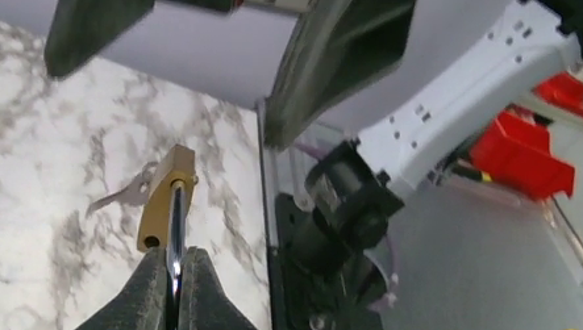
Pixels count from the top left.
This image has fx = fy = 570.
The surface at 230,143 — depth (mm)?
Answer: 748 mm
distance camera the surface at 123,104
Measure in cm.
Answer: 69.8 cm
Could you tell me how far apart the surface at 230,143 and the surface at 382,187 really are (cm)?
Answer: 26.8 cm
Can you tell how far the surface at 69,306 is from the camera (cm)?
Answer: 45.4 cm
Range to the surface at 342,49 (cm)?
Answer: 21.1 cm
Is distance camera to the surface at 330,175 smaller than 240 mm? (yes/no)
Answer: no
